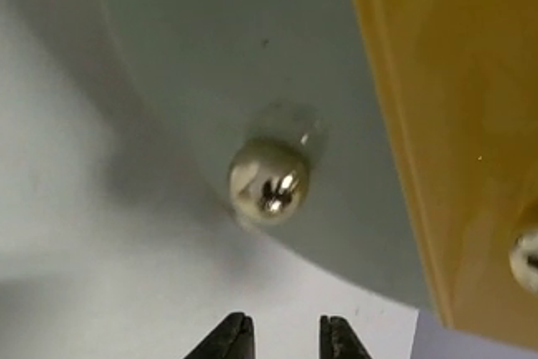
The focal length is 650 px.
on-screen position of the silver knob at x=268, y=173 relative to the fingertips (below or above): Above.
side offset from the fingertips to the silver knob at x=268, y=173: 0.006 m left.
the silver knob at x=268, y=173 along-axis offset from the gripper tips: 0.044 m.
